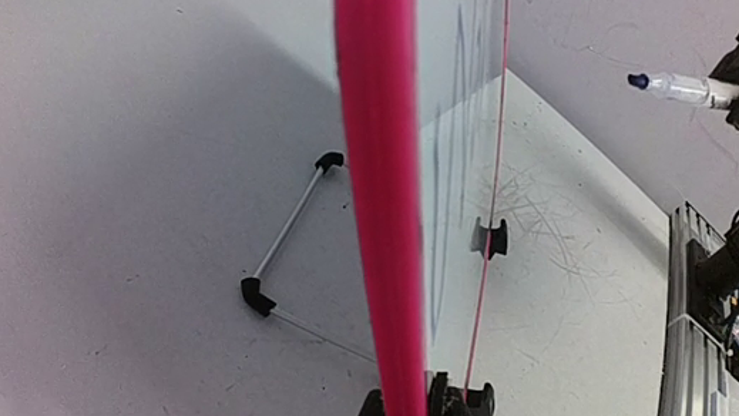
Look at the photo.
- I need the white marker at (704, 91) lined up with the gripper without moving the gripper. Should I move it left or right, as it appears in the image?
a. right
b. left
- b. left
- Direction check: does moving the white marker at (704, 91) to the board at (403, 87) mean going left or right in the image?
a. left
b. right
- a. left
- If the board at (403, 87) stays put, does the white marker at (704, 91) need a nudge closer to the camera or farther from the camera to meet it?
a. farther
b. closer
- b. closer
